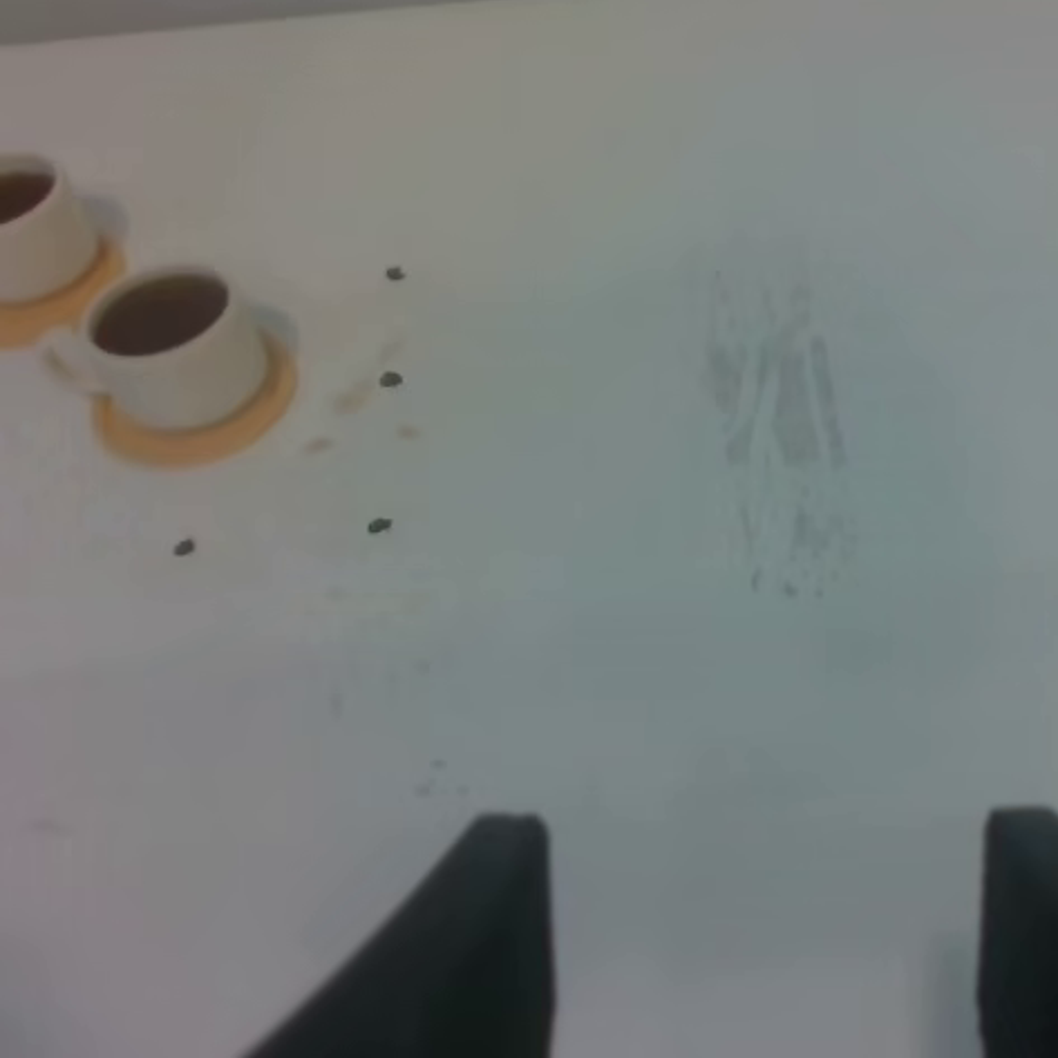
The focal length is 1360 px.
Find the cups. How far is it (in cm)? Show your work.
Location: (177, 343)
Opposite edges: (110, 287), (214, 421)
Apparent size = sqrt((214 - 110)^2 + (421 - 287)^2) = 170 px
Real size ≈ 6.1 cm
Depth = focal length * real size / apparent size = 1360 * 6.1 / 170 = 48.8 cm
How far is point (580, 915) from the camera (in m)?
0.381
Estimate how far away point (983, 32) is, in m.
0.650
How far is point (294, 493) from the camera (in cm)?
48.6
